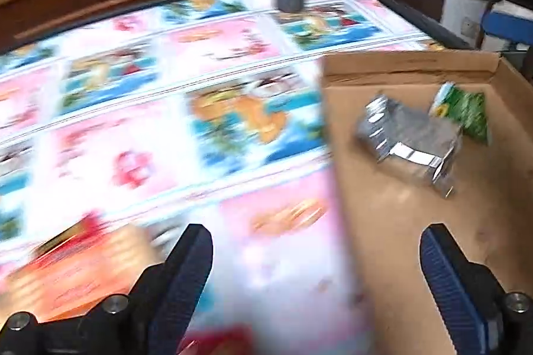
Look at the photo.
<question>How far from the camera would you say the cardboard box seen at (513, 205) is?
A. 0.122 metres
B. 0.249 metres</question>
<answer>B</answer>
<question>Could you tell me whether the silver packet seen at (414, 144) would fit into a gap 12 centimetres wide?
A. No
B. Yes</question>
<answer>B</answer>
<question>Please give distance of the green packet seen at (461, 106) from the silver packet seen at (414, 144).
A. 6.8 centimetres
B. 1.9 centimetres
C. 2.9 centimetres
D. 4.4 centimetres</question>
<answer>A</answer>
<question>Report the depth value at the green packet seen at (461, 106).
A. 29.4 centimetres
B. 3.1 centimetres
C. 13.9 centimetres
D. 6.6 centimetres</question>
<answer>A</answer>
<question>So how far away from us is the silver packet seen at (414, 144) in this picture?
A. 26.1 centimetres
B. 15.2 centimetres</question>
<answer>A</answer>
